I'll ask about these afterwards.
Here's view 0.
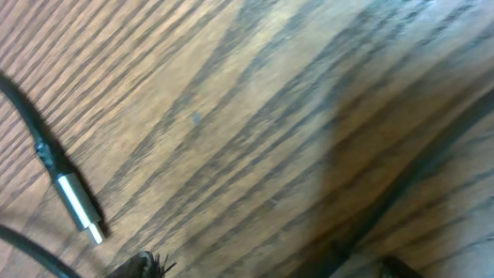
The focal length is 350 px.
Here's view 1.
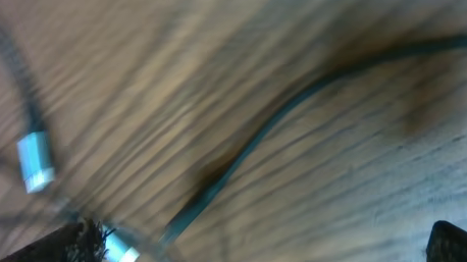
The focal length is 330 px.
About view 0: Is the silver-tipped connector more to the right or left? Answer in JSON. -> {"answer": "left"}
